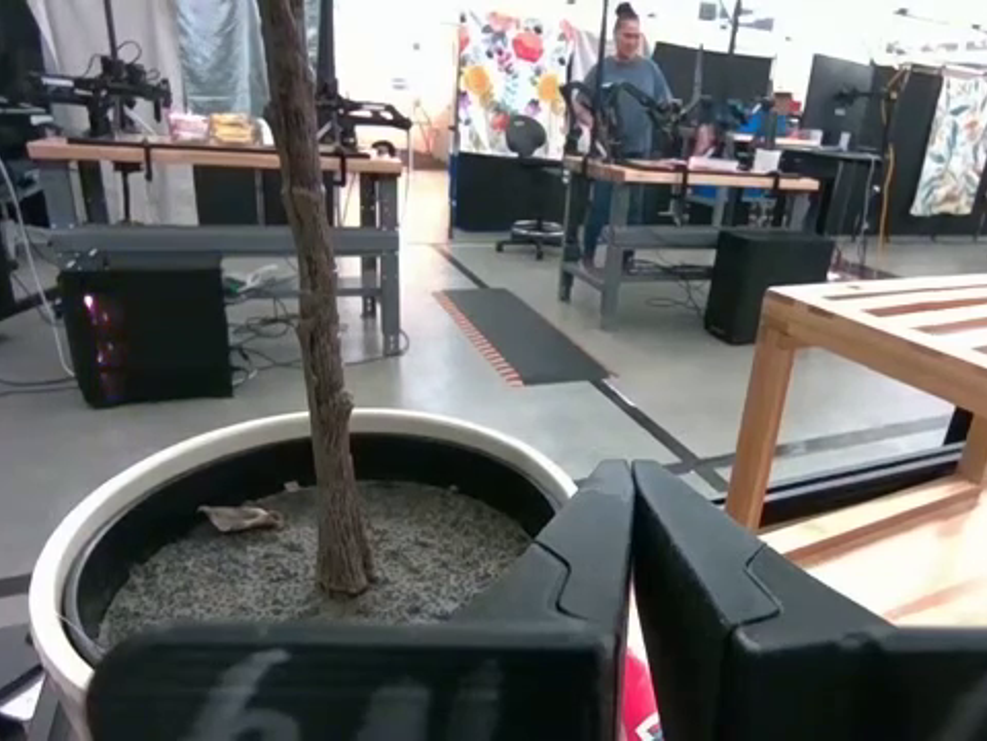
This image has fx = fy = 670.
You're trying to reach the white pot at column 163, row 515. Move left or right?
left
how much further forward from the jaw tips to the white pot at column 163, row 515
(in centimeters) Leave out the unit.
13.6
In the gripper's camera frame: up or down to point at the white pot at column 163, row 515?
down
